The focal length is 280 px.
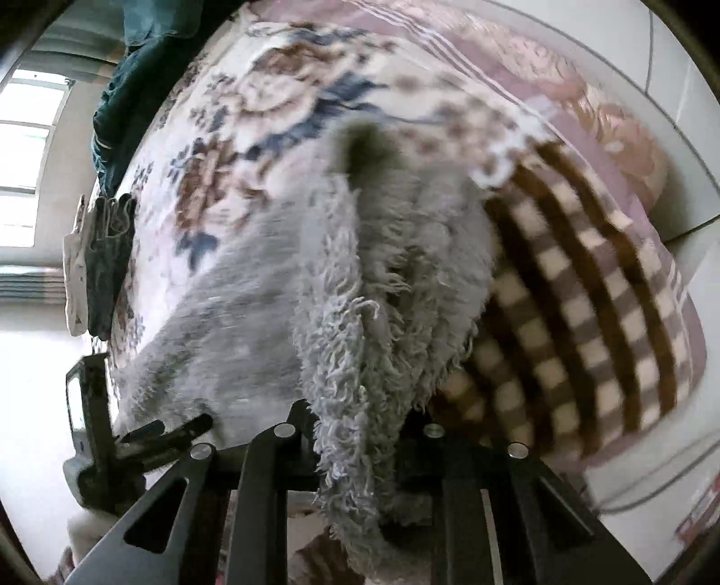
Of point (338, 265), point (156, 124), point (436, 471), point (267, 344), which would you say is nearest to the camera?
point (436, 471)

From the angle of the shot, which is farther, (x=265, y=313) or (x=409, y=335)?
(x=265, y=313)

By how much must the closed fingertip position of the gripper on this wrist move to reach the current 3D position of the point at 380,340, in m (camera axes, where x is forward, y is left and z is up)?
(-0.042, -0.006, 0.025)

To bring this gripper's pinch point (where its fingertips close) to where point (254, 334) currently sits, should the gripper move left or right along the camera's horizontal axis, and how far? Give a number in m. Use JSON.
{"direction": "left", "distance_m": 0.069}

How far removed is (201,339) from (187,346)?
17 millimetres

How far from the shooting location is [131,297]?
16.22 inches

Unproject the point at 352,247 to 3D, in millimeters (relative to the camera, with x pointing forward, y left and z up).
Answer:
(86, 2, 18)

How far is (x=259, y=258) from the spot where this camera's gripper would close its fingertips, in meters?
0.10

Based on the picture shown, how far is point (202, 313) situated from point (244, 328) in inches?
1.48

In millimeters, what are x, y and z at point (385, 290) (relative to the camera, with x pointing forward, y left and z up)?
(90, -8, 5)

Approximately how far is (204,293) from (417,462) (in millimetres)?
177

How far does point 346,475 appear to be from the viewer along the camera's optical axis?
0.07 meters

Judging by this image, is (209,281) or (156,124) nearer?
(209,281)

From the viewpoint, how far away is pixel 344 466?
6.9cm

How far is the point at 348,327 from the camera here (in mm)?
86

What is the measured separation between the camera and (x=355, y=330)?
85mm

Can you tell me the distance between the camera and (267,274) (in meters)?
0.17

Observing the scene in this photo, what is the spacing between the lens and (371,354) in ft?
0.28

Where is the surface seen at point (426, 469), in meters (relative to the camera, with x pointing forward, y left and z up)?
(0.065, -0.018, -0.045)

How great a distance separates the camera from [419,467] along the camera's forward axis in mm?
66

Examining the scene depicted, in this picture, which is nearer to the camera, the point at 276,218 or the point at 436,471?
the point at 436,471

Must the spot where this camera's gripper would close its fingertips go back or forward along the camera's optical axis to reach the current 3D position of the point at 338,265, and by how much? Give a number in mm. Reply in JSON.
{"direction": "back", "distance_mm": 41}

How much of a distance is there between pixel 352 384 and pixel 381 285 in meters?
0.03

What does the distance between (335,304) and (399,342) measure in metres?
0.03

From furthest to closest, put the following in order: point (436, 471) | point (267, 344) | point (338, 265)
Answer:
point (267, 344) → point (338, 265) → point (436, 471)

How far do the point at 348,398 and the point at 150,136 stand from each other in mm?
779

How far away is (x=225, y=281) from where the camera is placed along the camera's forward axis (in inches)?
6.94
